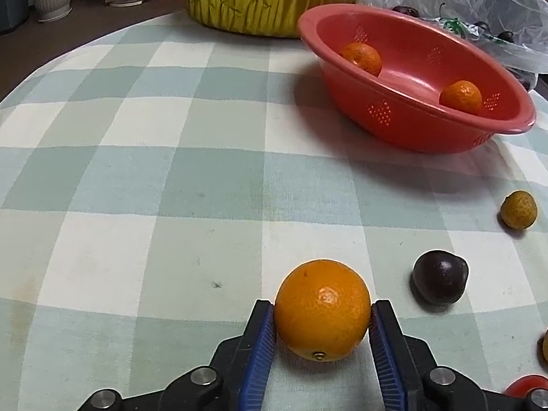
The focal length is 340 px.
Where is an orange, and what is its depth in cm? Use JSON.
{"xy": [321, 305], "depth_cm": 10.8}
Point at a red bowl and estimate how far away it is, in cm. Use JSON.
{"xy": [422, 58], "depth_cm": 30.3}
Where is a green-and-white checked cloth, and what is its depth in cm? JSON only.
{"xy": [146, 188], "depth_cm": 16.7}
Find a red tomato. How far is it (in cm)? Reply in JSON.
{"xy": [524, 385], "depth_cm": 12.0}
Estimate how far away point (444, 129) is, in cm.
19.3
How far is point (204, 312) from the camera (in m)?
0.135
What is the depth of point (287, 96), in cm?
24.7
